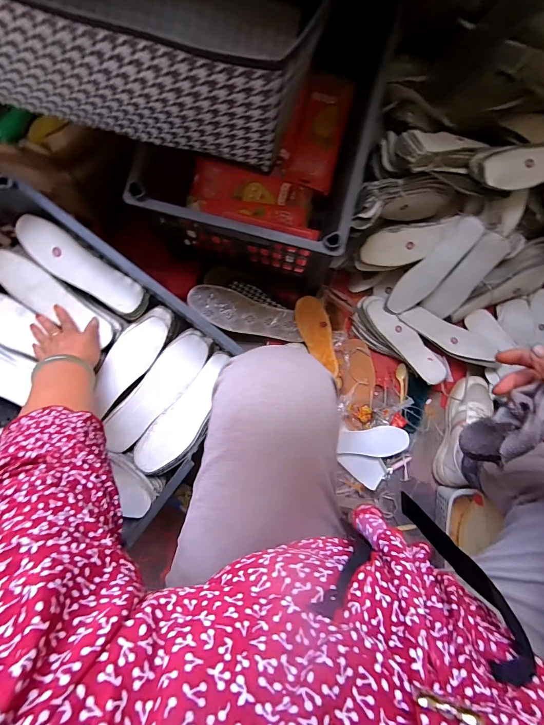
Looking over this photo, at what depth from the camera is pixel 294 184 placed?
0.702 m

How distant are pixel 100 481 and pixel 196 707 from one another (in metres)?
0.209

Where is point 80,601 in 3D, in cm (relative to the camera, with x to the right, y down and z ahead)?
(-10.8, 13.5, 19.1)

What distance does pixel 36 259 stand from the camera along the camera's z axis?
1.835ft

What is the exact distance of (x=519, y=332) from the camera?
2.459 ft

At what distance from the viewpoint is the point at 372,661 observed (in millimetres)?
174

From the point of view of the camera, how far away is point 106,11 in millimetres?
506

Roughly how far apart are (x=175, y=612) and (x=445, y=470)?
0.691m

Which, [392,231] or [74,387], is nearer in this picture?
[74,387]

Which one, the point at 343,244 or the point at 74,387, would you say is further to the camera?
the point at 343,244

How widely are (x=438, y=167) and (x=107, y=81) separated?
53.7cm

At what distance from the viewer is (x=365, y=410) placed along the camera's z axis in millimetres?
745

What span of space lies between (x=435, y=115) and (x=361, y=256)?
0.281m

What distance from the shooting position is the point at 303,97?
0.736 metres

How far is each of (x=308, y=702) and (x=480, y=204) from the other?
78.9 centimetres

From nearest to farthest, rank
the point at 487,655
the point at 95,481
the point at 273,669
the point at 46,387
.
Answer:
the point at 273,669
the point at 487,655
the point at 95,481
the point at 46,387

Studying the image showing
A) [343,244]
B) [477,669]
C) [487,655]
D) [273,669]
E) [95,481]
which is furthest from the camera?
[343,244]

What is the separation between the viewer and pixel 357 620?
206mm

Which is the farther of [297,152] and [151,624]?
[297,152]

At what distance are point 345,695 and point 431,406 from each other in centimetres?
70.1

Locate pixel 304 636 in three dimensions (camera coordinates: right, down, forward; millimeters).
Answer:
(18, 154, 191)

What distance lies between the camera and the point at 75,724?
0.139m

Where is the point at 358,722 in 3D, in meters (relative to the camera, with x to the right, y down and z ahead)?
(0.040, 0.164, 0.155)
